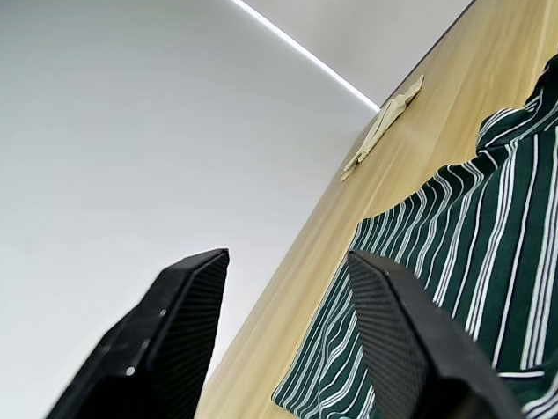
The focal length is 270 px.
Tell me the distance from the viewpoint to pixel 51,168. I'd estimate 25.8 inches.
Give me the depth of the plain wall at 103,129. 28.6 inches or so.
Is pixel 264,338 or pixel 327,216 the nearer one? Pixel 264,338, I think.
How far are pixel 113,86 and the plain wall at 103,129 from each other? Roughly 5.6 inches in a straight line.
Is pixel 100,139 in excess of 50 inches from the lens? Return a boolean. false
